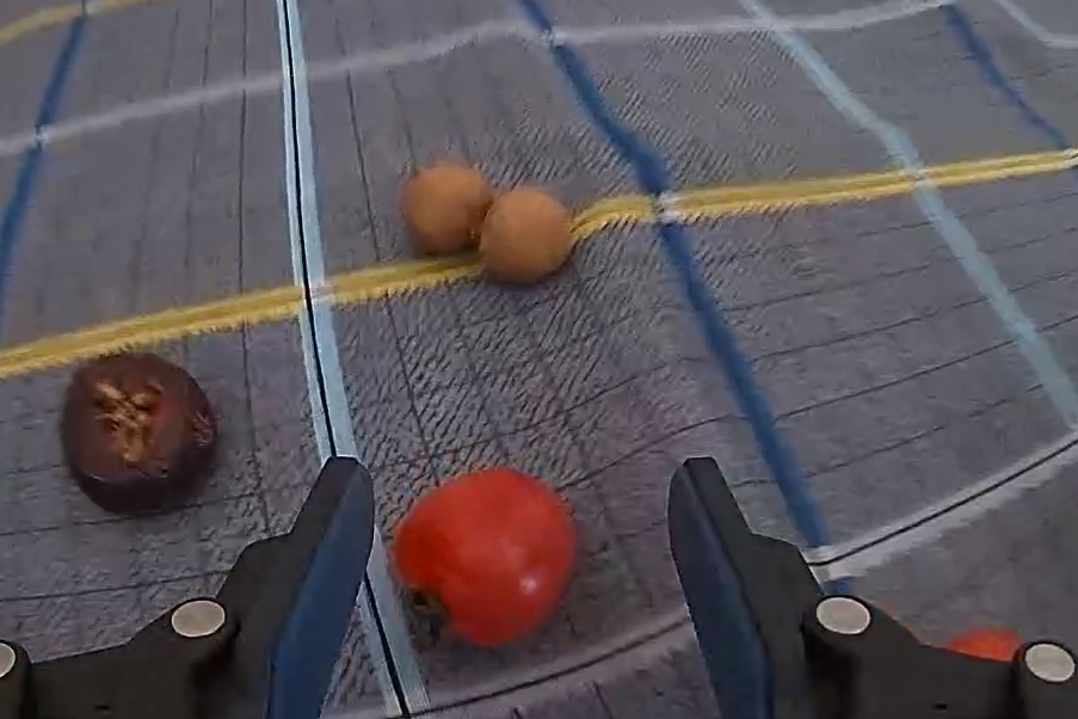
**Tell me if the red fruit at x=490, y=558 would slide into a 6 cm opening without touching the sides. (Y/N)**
Y.

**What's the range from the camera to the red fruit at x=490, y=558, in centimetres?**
Approx. 12.0 cm.

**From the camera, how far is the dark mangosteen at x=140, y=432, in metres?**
Approx. 0.138 m.

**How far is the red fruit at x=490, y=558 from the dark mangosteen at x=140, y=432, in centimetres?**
Approx. 7.9 cm.

